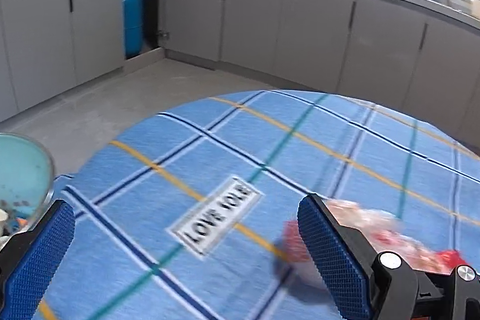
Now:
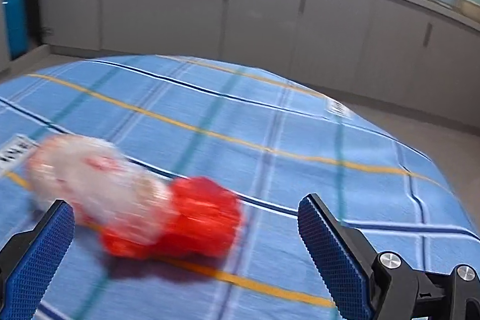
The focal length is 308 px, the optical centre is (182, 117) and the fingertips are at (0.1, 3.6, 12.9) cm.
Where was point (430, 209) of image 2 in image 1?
out of view
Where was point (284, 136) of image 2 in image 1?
[462, 200]
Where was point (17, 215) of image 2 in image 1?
[262, 279]
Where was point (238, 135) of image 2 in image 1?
[431, 196]
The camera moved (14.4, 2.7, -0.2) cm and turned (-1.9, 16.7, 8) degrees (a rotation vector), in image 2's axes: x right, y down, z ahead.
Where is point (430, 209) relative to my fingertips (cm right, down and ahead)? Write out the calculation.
Match in image 1: out of view, so can't triangulate
Depth by eye ≈ 20.3 cm
Right of the camera ≈ 22.6 cm
Down from the camera ≈ 8.5 cm
Offset = (right, down, depth) - fingertips = (22.6, 8.5, 20.3) - (0.1, 3.6, 12.9) = (22.5, 4.9, 7.4) cm
Between the fingers? no
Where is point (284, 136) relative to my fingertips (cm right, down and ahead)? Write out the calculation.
Match in image 1: (462, 200)
Lens distortion: too large to triangulate
Depth by eye ≈ 32.5 cm
Right of the camera ≈ 11.2 cm
Down from the camera ≈ 2.1 cm
Offset = (right, down, depth) - fingertips = (11.2, 2.1, 32.5) - (0.1, 3.6, 12.9) = (11.1, -1.5, 19.6) cm
Between the fingers? no
